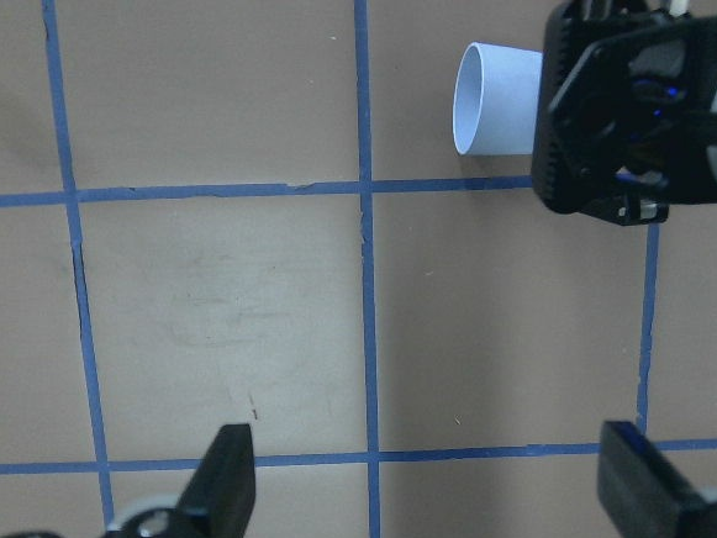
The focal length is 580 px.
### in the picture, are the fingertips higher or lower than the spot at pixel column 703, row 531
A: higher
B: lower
A

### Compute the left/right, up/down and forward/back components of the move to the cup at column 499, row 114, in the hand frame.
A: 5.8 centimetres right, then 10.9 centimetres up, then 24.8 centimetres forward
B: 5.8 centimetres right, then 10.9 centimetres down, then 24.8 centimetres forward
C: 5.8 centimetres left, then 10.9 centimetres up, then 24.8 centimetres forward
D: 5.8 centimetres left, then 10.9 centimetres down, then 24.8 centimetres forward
A

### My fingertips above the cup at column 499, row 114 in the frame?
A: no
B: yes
A

